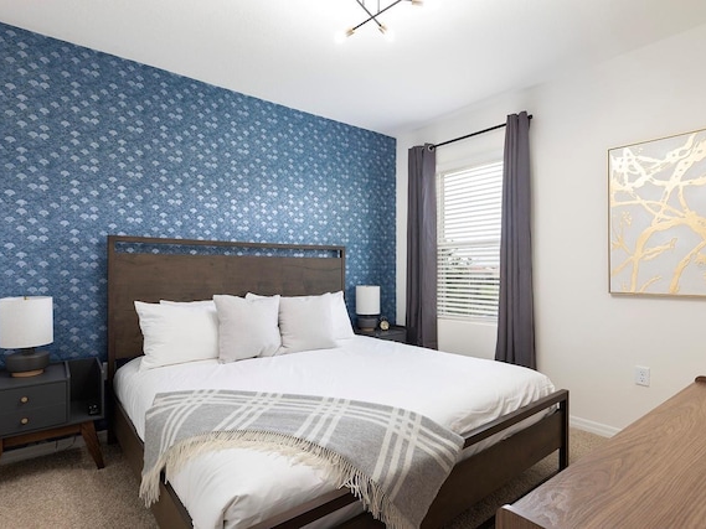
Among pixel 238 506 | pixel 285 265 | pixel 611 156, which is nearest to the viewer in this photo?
pixel 238 506

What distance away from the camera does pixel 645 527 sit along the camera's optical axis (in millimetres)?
672

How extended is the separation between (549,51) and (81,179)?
123 inches

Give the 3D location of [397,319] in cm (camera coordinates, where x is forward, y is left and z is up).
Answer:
(442, -47, -58)

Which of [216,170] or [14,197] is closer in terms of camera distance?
[14,197]

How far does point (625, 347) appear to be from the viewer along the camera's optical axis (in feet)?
9.15

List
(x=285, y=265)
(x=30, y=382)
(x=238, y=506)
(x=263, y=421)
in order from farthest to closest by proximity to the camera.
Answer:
1. (x=285, y=265)
2. (x=30, y=382)
3. (x=263, y=421)
4. (x=238, y=506)

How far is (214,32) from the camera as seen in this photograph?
2505mm

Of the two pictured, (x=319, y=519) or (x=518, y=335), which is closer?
(x=319, y=519)

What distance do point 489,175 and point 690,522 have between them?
323cm

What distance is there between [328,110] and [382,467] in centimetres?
315

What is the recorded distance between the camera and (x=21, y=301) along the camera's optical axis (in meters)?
2.18

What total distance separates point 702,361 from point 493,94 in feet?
7.70

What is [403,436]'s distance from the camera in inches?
58.9

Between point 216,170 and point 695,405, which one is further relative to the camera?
point 216,170

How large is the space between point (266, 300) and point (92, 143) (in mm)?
1519

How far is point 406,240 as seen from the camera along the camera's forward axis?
4.29m

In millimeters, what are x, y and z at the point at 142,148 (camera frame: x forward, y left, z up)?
(2892, 1465, 809)

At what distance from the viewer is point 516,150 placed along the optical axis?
326cm

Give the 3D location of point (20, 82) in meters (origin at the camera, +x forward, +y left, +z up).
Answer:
(2.48, 1.98, 1.09)

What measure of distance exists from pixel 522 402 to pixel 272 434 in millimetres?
1296

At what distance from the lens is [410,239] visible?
413 cm

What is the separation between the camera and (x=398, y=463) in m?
1.39
